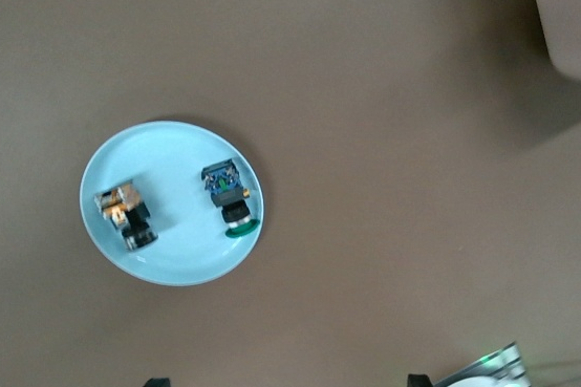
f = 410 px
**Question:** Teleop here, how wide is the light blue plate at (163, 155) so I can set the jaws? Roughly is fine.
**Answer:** 18 centimetres

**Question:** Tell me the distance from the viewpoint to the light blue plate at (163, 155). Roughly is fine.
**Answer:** 42 centimetres

